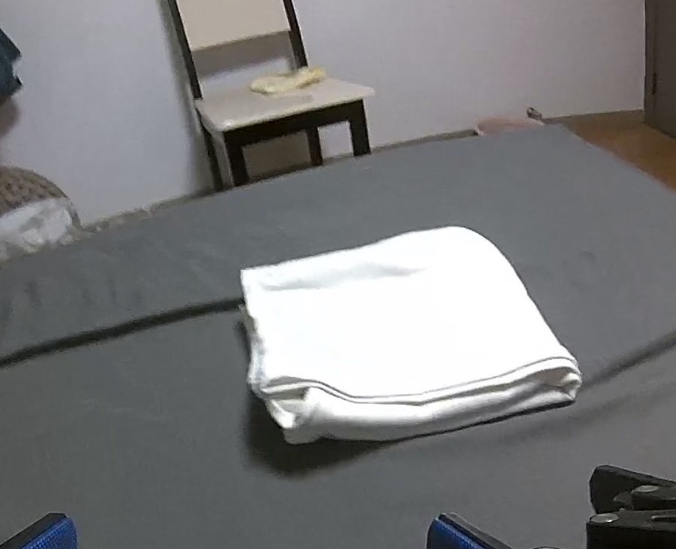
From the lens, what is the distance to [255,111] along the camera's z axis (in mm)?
1368

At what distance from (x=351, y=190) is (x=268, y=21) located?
1152 millimetres

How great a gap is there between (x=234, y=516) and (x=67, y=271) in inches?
16.25

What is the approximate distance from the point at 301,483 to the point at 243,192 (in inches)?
18.24

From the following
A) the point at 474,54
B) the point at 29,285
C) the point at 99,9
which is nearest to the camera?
the point at 29,285

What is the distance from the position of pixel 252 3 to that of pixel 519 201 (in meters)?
1.27

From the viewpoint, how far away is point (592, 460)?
317mm

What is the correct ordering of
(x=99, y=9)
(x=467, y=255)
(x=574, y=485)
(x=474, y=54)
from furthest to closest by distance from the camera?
(x=474, y=54) > (x=99, y=9) > (x=467, y=255) > (x=574, y=485)

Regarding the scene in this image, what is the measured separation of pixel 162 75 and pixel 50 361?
1.38 meters

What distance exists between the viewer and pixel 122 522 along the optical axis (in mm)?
306

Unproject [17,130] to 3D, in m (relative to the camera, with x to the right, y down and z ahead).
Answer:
(-0.946, -0.486, 1.505)

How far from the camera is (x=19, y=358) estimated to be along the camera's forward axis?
473 mm

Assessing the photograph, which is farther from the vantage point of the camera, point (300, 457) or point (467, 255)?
point (467, 255)

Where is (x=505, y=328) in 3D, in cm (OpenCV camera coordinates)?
(11.9, 3.5, 39.0)

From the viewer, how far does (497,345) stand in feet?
1.23

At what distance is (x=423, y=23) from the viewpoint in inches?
72.56

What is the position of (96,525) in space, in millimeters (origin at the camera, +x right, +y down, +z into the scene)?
(-149, 153, 303)

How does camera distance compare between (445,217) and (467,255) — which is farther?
(445,217)

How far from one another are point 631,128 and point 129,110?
84.66 inches

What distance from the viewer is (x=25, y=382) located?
1.429 ft

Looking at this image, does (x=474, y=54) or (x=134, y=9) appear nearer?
(x=134, y=9)

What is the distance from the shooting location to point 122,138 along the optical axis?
1.66 m

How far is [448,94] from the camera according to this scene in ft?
6.55
